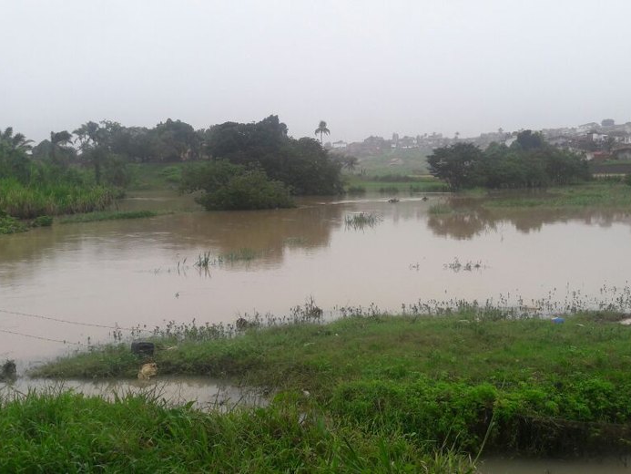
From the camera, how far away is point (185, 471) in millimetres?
3455

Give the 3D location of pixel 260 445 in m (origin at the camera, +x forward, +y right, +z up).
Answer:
(3.65, -0.32, -1.24)

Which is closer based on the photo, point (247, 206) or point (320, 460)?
point (320, 460)

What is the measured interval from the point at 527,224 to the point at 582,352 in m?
16.7

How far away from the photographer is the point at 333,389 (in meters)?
5.49

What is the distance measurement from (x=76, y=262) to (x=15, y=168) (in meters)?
16.2

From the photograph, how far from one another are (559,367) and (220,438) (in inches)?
134

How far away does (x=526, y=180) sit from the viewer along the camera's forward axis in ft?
140

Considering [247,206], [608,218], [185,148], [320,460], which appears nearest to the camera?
[320,460]

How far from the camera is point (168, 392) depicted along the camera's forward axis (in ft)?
21.1

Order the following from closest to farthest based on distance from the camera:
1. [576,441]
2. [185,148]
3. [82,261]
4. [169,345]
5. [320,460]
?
[320,460] → [576,441] → [169,345] → [82,261] → [185,148]

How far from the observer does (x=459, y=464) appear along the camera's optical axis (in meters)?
3.39

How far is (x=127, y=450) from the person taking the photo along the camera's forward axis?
3.59m

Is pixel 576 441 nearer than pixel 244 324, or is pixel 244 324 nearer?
pixel 576 441

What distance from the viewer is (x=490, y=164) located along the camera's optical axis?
4266cm

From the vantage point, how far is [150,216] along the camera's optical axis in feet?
90.3

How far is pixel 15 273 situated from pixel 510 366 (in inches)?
476

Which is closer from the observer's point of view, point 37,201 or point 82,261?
point 82,261

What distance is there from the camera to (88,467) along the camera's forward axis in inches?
135

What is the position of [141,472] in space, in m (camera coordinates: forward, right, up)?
(3.46, -0.98, -1.32)

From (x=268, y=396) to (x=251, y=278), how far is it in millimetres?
6889

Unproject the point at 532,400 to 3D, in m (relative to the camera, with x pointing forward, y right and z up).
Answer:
(5.03, 1.78, -1.34)

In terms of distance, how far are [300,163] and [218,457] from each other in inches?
1449
